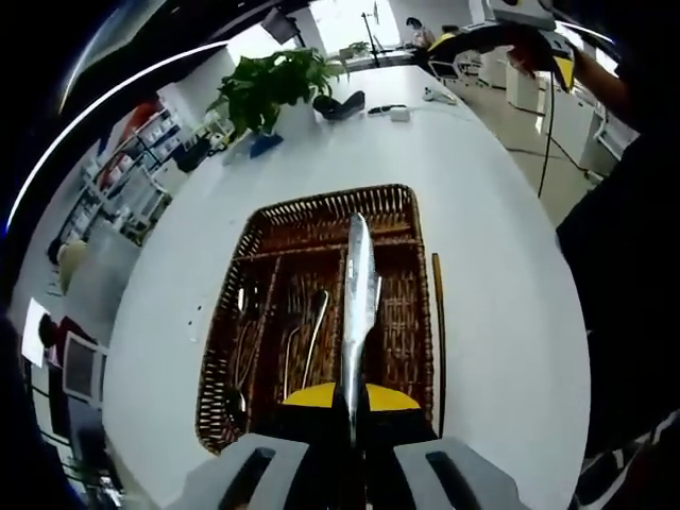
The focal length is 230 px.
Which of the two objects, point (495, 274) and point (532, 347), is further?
point (495, 274)

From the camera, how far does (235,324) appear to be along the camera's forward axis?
28.0 centimetres

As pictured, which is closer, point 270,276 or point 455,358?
point 455,358

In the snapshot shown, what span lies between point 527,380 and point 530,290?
11.0 centimetres

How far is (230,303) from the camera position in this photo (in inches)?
10.82

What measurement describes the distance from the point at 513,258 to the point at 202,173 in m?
1.07

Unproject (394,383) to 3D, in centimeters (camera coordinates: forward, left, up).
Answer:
(20.6, -4.1, -10.7)

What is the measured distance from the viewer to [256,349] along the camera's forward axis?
0.21m

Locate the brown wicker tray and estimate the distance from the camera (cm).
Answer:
[319,207], 32.6 cm

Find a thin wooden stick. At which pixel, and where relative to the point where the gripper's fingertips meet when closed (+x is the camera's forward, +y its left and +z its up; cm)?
(441, 321), offset (10.6, -9.8, 0.1)

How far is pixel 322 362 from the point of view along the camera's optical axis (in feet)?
0.77

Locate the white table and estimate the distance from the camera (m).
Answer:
(499,286), 0.230 m

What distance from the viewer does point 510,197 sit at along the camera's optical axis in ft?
0.94

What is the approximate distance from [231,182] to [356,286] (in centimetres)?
62.8

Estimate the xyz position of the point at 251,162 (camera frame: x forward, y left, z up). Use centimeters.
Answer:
(58.7, 32.1, 35.9)

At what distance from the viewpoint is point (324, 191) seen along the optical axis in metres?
0.39

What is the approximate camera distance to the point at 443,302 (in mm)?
241

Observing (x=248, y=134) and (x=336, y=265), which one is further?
(x=248, y=134)

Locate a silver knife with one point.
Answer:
(357,286)

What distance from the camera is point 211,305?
0.33 m

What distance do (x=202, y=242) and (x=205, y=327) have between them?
233 mm

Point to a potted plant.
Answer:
(271, 84)
